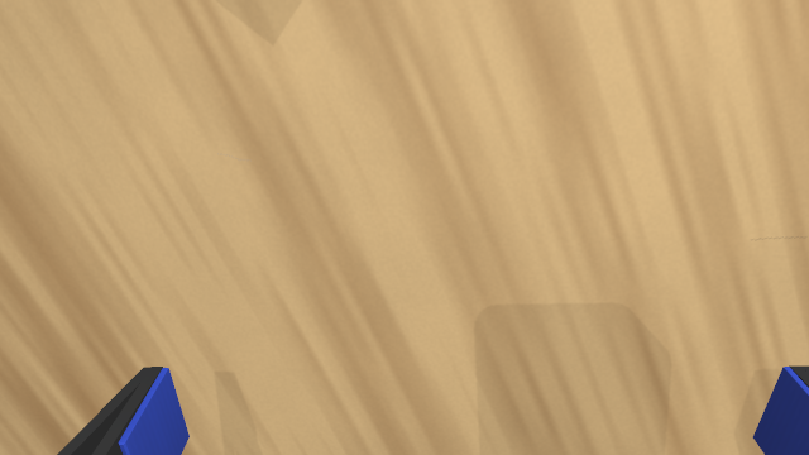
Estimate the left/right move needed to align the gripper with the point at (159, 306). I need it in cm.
left by 6.4
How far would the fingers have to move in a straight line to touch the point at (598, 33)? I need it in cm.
6.8
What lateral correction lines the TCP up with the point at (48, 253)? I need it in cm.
left by 8.7
